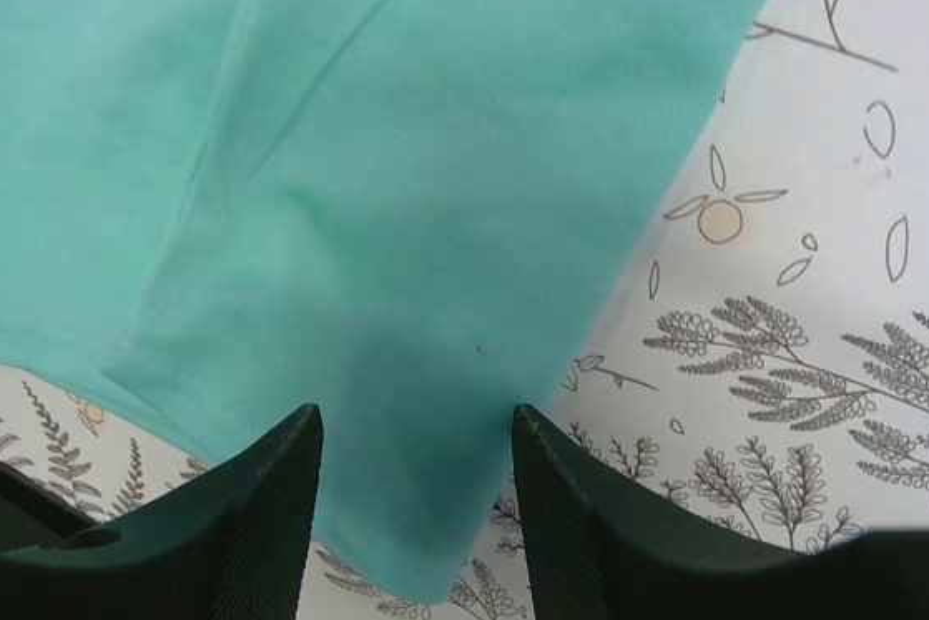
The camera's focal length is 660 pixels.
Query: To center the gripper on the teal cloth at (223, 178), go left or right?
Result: left
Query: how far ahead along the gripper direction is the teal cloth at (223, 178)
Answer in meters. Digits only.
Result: 0.058
